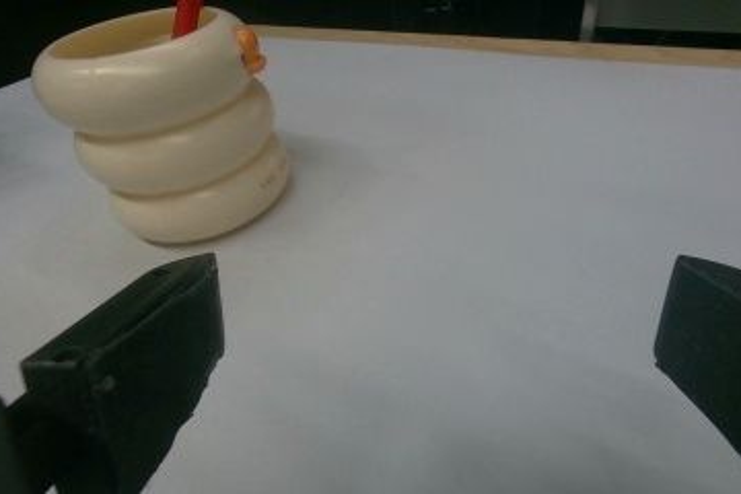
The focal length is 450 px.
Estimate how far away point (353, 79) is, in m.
0.398
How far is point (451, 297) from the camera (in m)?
0.196
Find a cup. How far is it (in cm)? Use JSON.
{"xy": [161, 99], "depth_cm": 19.2}
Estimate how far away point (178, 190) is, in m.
0.220
